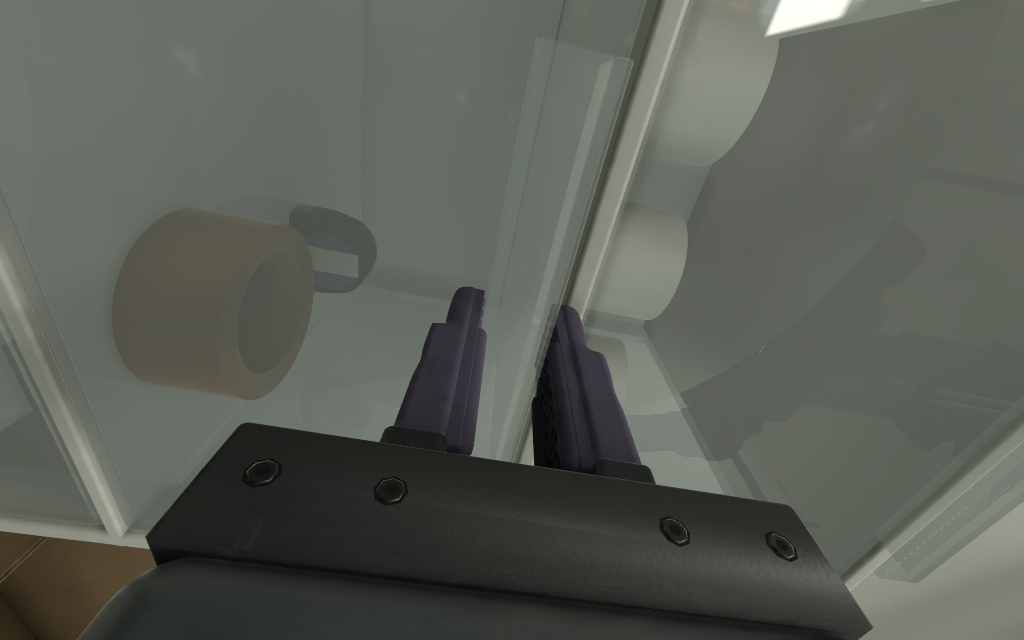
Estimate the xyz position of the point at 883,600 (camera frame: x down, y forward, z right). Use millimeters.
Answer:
(694, 990, 919)

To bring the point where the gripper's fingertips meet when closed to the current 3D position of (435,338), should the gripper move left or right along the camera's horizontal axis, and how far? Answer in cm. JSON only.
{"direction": "left", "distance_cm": 2.1}

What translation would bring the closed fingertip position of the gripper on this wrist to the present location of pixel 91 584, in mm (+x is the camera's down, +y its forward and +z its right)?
(379, 425, -608)

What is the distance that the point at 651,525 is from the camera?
0.201 ft

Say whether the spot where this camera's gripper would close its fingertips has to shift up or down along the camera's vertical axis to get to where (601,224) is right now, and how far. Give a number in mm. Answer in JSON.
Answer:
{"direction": "up", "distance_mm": 36}

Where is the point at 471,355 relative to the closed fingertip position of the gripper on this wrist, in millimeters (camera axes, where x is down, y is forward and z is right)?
(7, -45, -11)

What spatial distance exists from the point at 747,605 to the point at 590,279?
4.27 inches

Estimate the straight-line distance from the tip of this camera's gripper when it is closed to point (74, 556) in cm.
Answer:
77.7

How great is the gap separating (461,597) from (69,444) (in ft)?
0.834

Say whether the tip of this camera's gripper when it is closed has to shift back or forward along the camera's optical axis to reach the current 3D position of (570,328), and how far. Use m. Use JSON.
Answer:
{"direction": "back", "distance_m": 0.022}

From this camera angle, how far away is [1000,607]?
3.283ft

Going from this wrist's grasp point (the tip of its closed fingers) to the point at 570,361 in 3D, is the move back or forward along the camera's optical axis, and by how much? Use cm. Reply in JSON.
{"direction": "back", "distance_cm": 3.8}

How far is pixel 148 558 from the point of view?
54.3cm

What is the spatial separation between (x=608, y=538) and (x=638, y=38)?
135 millimetres

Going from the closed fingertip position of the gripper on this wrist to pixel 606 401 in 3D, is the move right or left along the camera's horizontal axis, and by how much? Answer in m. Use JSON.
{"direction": "right", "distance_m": 0.024}

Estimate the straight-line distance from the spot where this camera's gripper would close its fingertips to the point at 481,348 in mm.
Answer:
41

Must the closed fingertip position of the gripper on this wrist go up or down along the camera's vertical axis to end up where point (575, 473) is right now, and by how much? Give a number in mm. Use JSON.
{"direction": "down", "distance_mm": 23}

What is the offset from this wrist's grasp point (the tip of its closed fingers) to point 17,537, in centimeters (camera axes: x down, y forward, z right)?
(17.3, 17.1, -40.1)

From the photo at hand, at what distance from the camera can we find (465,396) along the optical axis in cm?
9.3

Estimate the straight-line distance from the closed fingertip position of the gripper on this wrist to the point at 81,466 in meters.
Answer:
0.231
